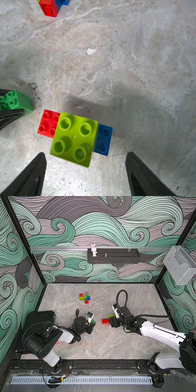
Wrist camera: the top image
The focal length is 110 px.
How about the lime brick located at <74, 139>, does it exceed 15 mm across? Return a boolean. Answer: True
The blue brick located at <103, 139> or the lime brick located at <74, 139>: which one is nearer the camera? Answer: lime brick
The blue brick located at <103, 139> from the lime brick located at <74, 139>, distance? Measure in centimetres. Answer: 6.5
